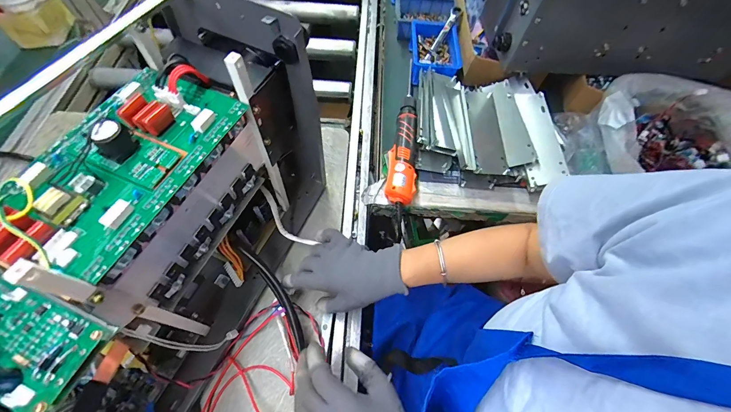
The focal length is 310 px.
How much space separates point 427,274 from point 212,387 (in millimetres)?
330

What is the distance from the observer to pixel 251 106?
33.2 centimetres

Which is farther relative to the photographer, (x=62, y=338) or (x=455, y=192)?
(x=455, y=192)

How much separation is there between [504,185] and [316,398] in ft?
1.48

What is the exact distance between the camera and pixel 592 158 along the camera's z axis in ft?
1.75

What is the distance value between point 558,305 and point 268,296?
1.239 ft

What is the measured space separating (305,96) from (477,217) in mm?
355

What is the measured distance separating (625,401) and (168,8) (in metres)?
0.54

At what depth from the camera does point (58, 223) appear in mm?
242

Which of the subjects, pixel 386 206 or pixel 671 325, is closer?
pixel 671 325

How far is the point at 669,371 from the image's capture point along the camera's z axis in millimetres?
153

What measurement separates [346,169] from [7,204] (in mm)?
425

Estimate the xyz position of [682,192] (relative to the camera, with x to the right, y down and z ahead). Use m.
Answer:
(0.201, -0.008, 0.197)

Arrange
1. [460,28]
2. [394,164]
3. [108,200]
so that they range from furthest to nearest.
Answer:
1. [460,28]
2. [394,164]
3. [108,200]

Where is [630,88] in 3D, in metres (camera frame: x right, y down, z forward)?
(0.474, -0.211, 0.557)

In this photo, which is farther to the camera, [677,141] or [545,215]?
[677,141]

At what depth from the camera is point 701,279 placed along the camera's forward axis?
166mm

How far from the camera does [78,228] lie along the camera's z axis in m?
0.25

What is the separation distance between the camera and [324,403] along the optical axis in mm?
311

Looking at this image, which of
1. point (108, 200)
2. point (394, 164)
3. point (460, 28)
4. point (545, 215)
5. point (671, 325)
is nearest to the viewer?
point (671, 325)

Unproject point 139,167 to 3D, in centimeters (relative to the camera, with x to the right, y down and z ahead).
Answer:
(-19.9, -3.4, 27.4)

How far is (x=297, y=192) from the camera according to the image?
557 mm

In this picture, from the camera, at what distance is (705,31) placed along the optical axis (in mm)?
533
